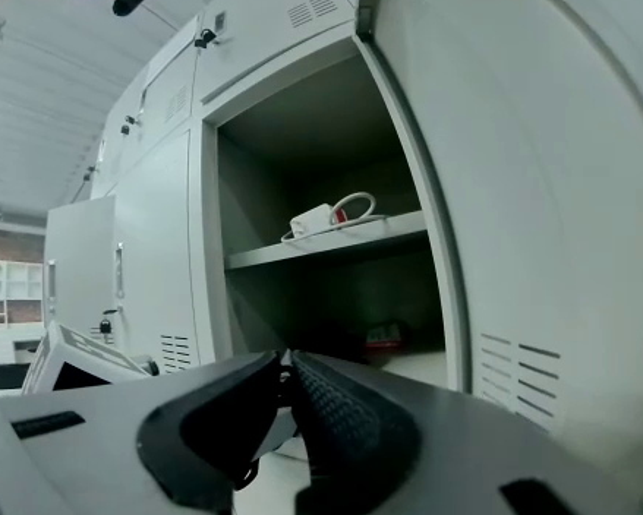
The image puts pixel (x=324, y=142) at a depth of 43.2 cm.
The vector from pixel (x=221, y=287) to pixel (x=148, y=243) has a length of 16.7 cm.
Measured point to point, pixel (x=324, y=142) and pixel (x=331, y=70) are 18.7 cm apart.
The image puts pixel (x=148, y=243) at a depth of 29.3 cm.
In this image, the depth of pixel (x=331, y=70) is roughly 24.6 cm.
Comparing pixel (x=419, y=91) and pixel (x=113, y=237), the more distant object is pixel (x=113, y=237).
In camera coordinates, pixel (x=221, y=287) has a depth of 26.3 cm.
